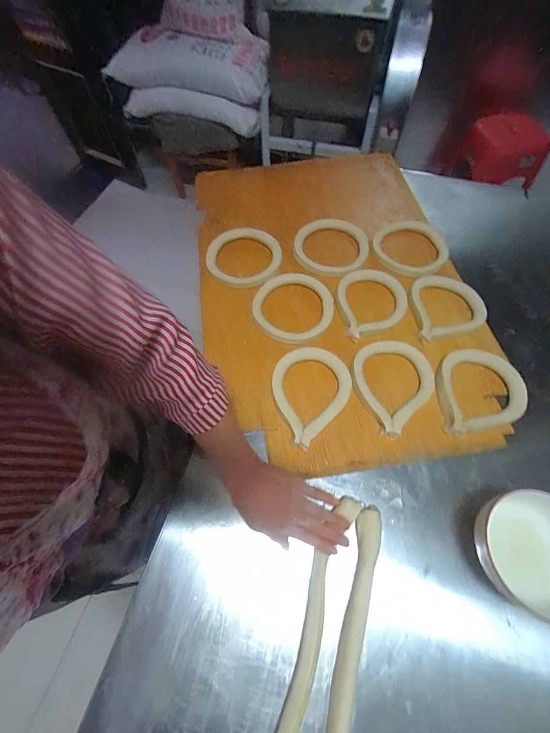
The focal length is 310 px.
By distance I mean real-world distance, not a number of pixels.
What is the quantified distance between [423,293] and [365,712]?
2.192 feet

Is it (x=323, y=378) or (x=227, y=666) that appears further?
(x=323, y=378)

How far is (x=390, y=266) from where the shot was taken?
0.667 m

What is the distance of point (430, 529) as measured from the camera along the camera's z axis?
17.35 inches

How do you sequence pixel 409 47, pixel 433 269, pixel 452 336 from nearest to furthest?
pixel 452 336, pixel 433 269, pixel 409 47

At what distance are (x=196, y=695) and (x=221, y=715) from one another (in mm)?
35

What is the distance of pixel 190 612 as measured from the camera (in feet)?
1.343

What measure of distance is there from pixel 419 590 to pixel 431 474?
15.7cm

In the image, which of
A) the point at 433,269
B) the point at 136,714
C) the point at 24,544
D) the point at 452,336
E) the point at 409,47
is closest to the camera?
the point at 24,544

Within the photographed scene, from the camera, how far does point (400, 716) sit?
1.186 feet

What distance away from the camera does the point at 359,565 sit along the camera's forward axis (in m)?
0.413

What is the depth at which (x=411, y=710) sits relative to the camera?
36.6 cm

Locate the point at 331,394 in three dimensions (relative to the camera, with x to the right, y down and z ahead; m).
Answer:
(0.096, 0.047, 0.514)

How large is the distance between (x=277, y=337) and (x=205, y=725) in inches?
20.49

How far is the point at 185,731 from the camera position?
347 mm

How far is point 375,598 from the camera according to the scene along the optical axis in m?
0.410

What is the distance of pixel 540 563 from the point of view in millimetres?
367

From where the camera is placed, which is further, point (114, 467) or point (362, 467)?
point (362, 467)

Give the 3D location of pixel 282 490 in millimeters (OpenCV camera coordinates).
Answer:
(9, 167, 412)

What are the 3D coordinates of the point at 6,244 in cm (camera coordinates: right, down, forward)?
(-16.0, -7.2, 18.1)

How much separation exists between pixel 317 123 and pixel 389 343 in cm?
181.8

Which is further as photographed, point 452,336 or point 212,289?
point 212,289

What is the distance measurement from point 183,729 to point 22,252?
513 mm
